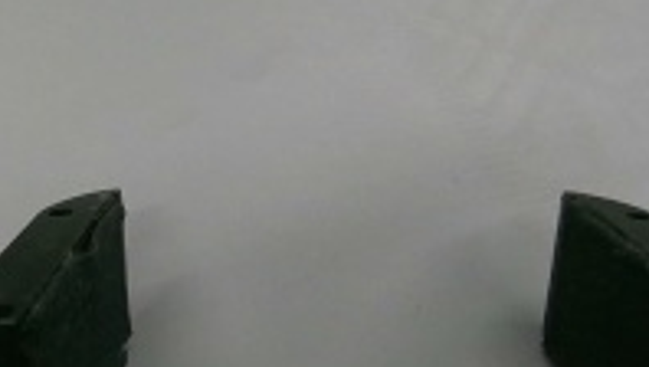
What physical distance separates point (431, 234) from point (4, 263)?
7.1 cm

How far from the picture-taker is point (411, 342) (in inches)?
4.45

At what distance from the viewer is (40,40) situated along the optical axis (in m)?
0.14

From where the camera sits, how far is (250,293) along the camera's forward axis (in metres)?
0.12

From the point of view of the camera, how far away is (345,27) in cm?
14.7

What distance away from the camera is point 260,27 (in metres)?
0.15

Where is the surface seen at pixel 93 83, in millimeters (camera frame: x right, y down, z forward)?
(-46, -20, 137)

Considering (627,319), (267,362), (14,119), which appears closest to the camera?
(627,319)

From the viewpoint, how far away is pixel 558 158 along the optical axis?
0.13 m

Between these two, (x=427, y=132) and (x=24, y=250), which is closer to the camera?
(x=24, y=250)

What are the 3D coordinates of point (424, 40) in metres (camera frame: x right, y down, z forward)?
(0.020, -0.029, 0.146)

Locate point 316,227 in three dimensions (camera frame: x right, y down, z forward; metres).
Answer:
(-0.002, 0.008, 0.123)

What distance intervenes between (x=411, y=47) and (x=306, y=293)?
57mm

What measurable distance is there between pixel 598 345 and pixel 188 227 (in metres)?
0.07

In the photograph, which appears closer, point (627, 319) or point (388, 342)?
point (627, 319)

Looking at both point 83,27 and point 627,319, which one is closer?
point 627,319

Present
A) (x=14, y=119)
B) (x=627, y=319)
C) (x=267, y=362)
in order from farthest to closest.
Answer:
(x=14, y=119) > (x=267, y=362) > (x=627, y=319)

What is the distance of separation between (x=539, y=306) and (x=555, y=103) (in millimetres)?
42

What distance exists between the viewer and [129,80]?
0.14 m

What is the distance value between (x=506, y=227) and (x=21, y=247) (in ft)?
0.26

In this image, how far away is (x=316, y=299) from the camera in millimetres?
116

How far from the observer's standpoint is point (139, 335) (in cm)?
11.1

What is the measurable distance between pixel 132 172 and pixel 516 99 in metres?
0.07
